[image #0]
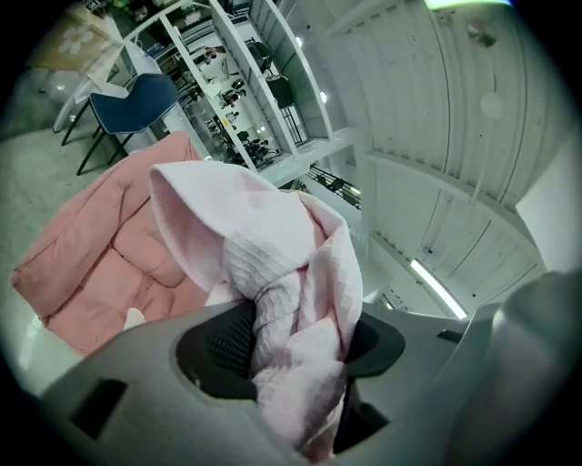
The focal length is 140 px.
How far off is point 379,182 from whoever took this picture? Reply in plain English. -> Point 379,182 sits 2.19 m from the camera.
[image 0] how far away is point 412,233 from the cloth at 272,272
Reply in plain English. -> The cloth at 272,272 and point 412,233 sit about 2.83 m from each other.
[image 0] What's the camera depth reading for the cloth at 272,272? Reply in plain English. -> Relative to the camera, the cloth at 272,272 sits at a depth of 0.09 m.
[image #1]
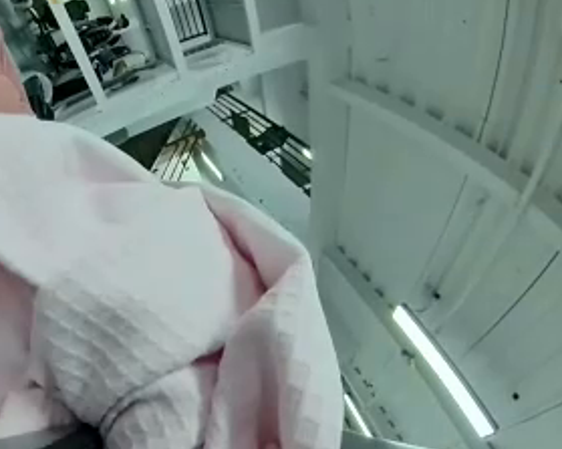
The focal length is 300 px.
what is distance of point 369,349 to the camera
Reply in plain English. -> The depth of point 369,349 is 3.92 m.
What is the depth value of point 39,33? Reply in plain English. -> Seen from the camera, point 39,33 lies at a depth of 3.89 m.
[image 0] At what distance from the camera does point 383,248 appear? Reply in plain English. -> Along the camera's viewing axis, point 383,248 is 2.88 m out.
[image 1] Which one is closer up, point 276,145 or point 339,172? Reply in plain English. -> Out of point 276,145 and point 339,172, closest to the camera is point 339,172.
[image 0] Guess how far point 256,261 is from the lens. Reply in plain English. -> The distance between the lens and point 256,261 is 0.10 m.
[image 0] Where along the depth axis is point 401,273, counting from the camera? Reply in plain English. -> The camera sees point 401,273 at a depth of 2.59 m.
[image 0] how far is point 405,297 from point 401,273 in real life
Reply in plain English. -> Measured point to point, point 401,273 and point 405,297 are 1.09 m apart.
